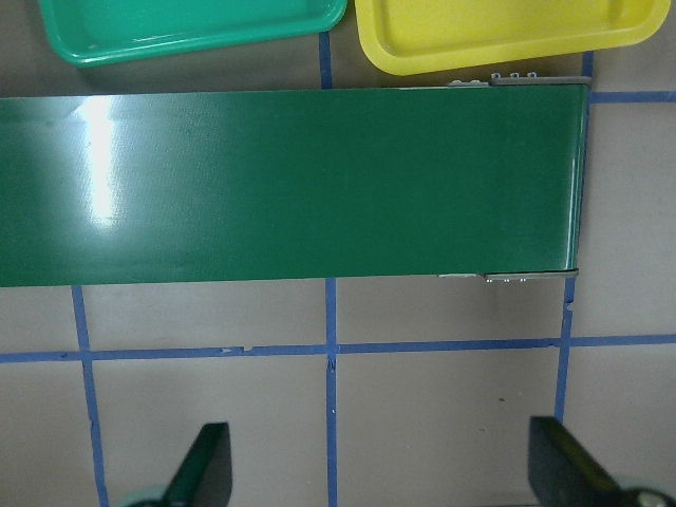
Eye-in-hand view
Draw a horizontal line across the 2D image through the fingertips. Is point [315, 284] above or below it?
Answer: Above
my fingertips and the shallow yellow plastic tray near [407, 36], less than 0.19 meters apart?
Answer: No
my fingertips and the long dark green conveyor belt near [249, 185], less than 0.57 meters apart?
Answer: Yes
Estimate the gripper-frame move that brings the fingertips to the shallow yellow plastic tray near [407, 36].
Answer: 0.046 meters to the right, 0.218 meters up and 0.299 meters forward
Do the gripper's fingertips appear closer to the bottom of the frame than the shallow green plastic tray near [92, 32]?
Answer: Yes
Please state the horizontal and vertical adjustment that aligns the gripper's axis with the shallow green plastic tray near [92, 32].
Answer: 0.229 meters to the left and 0.220 meters up
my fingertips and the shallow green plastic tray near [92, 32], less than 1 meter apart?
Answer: Yes
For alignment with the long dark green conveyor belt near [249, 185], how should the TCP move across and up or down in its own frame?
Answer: 0.085 meters to the left and 0.086 meters up
